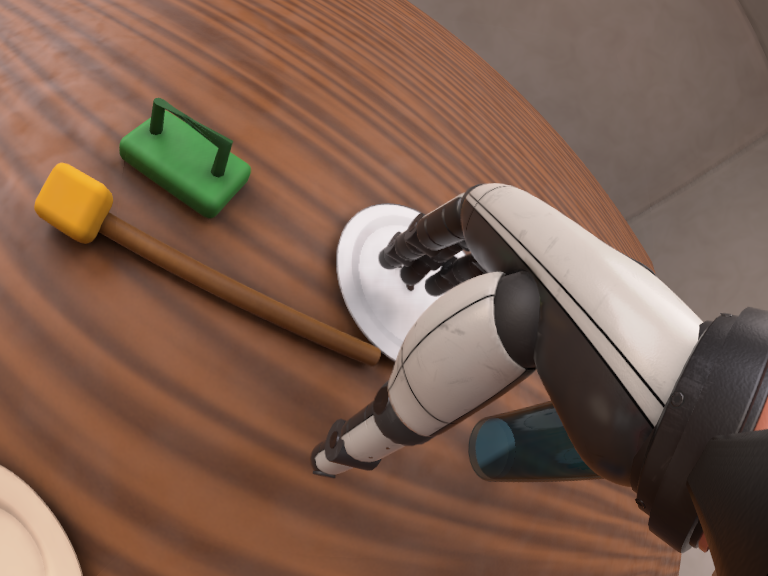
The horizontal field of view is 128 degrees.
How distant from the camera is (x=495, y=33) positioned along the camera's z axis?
274.5 centimetres

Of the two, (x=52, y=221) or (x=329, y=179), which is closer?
(x=52, y=221)

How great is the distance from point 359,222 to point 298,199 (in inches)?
2.41

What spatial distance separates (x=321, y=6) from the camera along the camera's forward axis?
20.54 inches

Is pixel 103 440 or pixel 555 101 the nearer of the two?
pixel 103 440

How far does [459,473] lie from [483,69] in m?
1.092

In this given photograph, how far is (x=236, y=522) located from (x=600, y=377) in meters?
0.220

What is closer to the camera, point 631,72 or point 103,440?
point 103,440

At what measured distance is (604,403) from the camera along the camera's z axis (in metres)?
0.066

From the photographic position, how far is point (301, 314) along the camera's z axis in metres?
0.244

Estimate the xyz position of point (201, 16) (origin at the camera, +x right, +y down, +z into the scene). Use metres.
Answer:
(-0.258, -0.384, 0.331)

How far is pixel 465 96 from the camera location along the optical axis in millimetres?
672

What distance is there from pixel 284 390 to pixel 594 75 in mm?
4099

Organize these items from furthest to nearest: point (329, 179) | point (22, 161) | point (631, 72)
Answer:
1. point (631, 72)
2. point (329, 179)
3. point (22, 161)

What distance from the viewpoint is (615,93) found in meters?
2.731

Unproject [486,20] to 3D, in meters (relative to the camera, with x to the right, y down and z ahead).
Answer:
(1.046, -2.728, 2.663)

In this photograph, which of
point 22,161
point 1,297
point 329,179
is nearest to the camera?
point 1,297

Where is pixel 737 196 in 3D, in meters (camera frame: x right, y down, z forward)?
(3.982, -1.031, 2.303)

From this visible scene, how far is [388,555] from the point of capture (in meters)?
0.212

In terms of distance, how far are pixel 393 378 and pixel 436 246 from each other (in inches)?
4.20

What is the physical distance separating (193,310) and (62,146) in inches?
7.77

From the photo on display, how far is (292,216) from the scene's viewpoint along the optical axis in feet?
0.958

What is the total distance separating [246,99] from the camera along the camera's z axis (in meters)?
0.316
